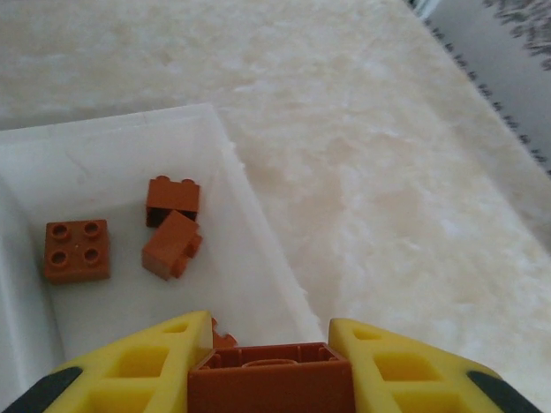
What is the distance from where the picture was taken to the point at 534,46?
17.56 inches

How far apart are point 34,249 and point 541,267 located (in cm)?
41.6

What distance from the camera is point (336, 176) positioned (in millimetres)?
306

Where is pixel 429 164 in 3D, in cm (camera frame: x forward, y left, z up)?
(35.0, -15.5, 4.2)

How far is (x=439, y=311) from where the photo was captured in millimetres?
275

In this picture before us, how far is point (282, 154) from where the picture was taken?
29.8 cm

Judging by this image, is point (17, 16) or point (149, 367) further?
point (17, 16)

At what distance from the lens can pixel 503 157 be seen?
0.395 m

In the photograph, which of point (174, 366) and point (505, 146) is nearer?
point (174, 366)

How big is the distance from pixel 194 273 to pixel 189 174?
6.5 cm

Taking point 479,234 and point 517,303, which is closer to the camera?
point 517,303

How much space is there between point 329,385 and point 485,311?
0.285m

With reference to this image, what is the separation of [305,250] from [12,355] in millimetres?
185

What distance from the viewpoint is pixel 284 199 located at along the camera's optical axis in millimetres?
278

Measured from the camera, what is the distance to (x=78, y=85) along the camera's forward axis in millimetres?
268

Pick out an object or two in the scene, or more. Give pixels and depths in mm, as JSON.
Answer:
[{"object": "orange lego", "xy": [268, 381], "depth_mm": 63}]

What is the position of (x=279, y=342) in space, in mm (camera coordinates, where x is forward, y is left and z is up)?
(179, -2, -70)

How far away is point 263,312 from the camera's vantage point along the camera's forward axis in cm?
18.5
